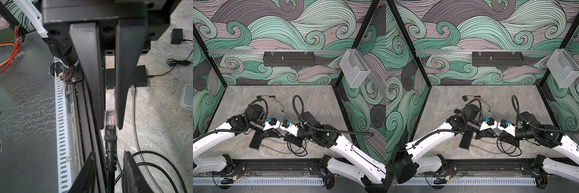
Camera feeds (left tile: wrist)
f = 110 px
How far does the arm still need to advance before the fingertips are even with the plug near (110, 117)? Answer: Still 1.7 cm.
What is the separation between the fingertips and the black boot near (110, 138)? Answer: 1.7 cm from the fingertips.
